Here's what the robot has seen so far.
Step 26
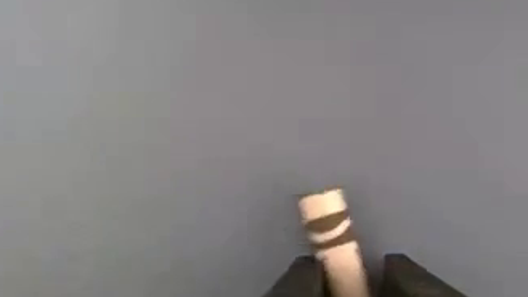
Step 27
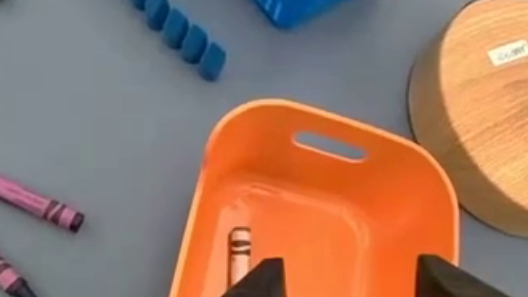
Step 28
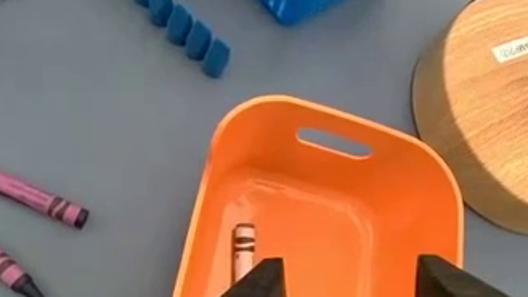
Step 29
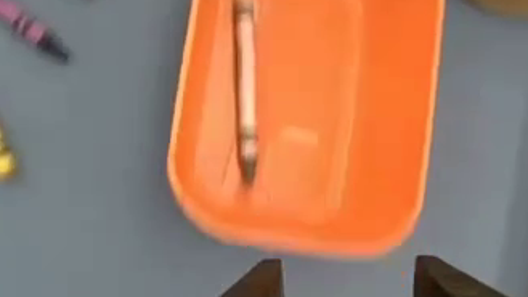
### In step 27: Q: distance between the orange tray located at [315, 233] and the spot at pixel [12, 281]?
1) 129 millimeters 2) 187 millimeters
1

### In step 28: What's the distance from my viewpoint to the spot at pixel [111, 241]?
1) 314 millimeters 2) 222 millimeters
2

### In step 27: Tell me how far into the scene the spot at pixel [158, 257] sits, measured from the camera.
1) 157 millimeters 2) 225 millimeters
2

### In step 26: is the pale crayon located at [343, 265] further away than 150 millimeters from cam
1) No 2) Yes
1

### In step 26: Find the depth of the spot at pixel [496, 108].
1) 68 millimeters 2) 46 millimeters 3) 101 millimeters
3

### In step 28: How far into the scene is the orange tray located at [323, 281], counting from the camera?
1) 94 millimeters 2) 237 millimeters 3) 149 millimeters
2

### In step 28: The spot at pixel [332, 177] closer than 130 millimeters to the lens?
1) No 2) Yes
1

